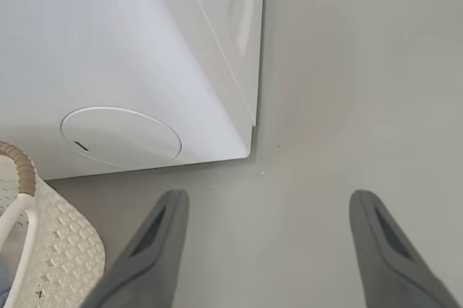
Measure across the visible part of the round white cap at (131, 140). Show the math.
Actual size ≈ 10.6 cm
Endpoints: (62, 122), (178, 153)
Size in pixels = sqrt((178 - 62)^2 + (153 - 122)^2) = 120 px
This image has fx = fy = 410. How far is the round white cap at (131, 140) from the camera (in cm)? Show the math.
Distance = focal length * actual size / size in pixels = 410 * 10.6 / 120 = 36.2 cm
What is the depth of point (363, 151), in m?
0.383
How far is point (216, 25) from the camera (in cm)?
32.7
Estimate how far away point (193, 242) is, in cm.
38.7
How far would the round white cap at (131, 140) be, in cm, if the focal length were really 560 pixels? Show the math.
Distance = focal length * actual size / size in pixels = 560 * 10.6 / 120 = 49.5 cm
